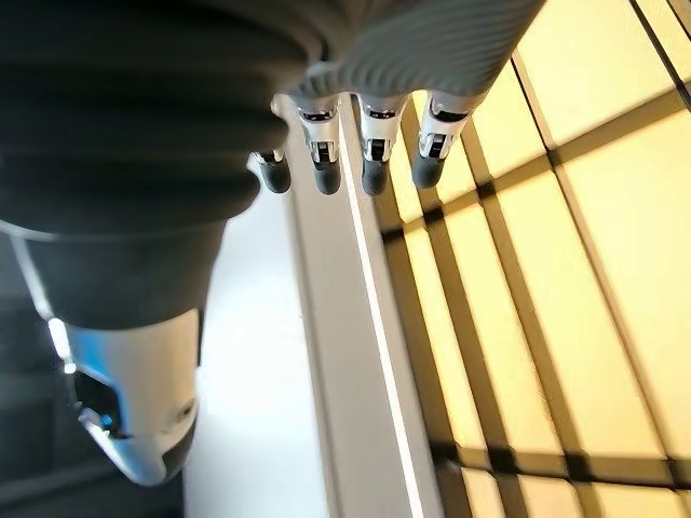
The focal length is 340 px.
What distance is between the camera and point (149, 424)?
0.070m

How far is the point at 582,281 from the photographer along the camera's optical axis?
2.383 feet

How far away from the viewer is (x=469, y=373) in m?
0.854

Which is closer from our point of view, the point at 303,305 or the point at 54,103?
the point at 54,103

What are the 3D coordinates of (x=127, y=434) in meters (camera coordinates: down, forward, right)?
(0.031, 0.066, -0.039)

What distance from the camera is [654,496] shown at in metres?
0.608

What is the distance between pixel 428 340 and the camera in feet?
3.029

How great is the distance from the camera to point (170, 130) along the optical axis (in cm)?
5.5

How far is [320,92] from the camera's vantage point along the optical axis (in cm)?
10.3

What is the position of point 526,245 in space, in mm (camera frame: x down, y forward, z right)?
(-70, 799, 459)

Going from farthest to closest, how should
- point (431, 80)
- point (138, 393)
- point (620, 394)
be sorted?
point (620, 394)
point (431, 80)
point (138, 393)

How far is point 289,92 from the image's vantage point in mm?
100

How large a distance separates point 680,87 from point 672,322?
17.51 inches

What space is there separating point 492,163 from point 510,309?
37.2cm

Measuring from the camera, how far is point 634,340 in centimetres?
66.1

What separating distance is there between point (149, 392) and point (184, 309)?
0.70 inches

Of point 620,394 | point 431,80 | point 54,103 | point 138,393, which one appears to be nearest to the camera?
point 54,103

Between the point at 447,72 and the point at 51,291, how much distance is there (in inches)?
3.87

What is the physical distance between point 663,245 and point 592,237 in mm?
113

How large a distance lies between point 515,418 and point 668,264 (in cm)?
42.9

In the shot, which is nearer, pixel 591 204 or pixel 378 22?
pixel 378 22

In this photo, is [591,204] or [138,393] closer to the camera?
[138,393]

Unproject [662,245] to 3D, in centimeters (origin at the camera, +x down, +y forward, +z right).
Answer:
(-5.7, 64.8, 63.4)
